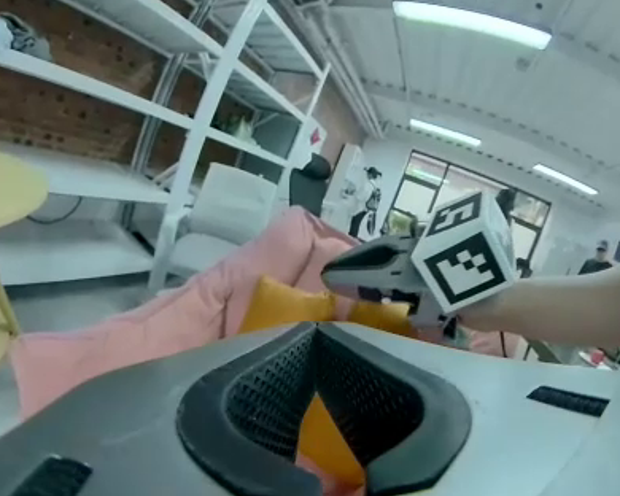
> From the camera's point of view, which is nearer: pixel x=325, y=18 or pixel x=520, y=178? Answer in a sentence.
From the camera's viewpoint, the closer of pixel x=325, y=18 and pixel x=520, y=178 is pixel x=325, y=18.
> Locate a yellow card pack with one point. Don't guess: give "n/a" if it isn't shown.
n/a
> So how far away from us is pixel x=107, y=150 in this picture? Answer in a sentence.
From the lens, pixel x=107, y=150 is about 1.25 m away.
